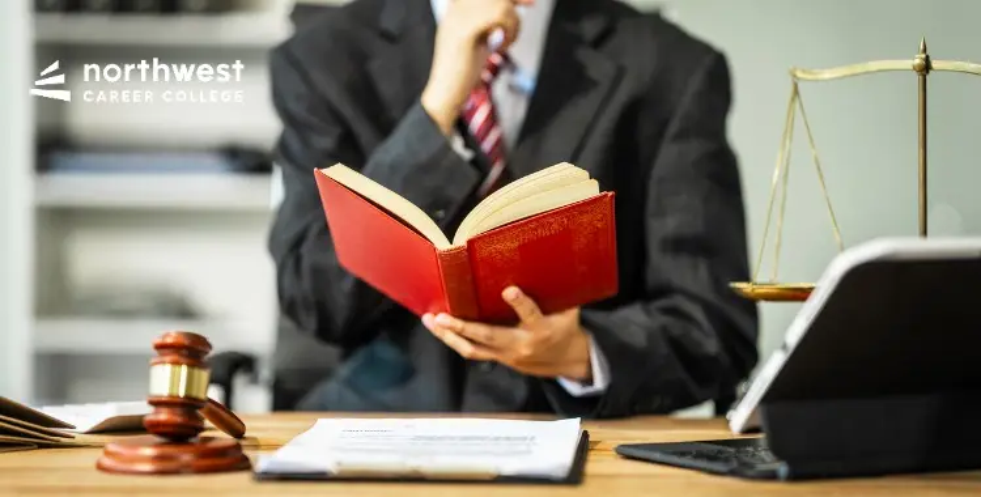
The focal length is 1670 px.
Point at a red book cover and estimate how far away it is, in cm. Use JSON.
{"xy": [481, 262], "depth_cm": 161.7}
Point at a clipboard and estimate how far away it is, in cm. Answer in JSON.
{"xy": [438, 478], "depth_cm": 130.9}
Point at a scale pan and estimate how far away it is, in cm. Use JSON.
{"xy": [774, 291], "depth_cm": 156.5}
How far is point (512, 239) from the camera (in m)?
1.60
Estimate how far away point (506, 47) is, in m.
2.19
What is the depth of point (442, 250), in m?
1.59
